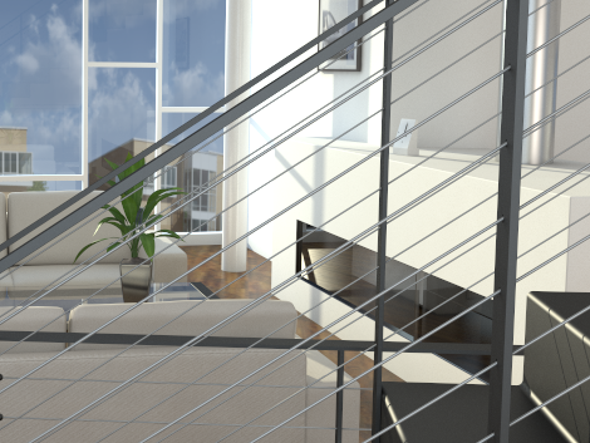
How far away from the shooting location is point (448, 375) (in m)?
4.08

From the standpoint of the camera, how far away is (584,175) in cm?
403

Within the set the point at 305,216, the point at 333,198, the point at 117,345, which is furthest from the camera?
the point at 305,216

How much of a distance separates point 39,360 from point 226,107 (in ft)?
12.5

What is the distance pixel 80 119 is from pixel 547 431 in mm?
5857

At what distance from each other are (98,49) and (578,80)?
3.25 meters

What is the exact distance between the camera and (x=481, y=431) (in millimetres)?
1725

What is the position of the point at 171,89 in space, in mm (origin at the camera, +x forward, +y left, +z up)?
(7402, 827, 884)

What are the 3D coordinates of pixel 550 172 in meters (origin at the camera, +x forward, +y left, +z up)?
(4.10, -0.90, 0.18)

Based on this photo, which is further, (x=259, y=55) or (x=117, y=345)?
(x=259, y=55)

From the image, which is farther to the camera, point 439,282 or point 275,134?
point 275,134

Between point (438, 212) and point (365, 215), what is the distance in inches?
26.5

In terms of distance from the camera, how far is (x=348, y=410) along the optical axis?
3124 millimetres

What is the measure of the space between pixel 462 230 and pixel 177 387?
1.39 meters

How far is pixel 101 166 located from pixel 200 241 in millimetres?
850

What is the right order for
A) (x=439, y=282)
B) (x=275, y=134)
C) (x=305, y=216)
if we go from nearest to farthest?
(x=439, y=282) < (x=305, y=216) < (x=275, y=134)

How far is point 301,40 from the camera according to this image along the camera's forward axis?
6.39 m

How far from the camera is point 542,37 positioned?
172 inches

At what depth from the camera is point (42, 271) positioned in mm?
5160

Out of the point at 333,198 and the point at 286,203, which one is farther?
the point at 286,203

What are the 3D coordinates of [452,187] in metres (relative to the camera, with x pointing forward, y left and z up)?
(4.01, -0.55, 0.12)

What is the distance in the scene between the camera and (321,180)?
524cm

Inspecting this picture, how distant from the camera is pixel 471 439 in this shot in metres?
1.68
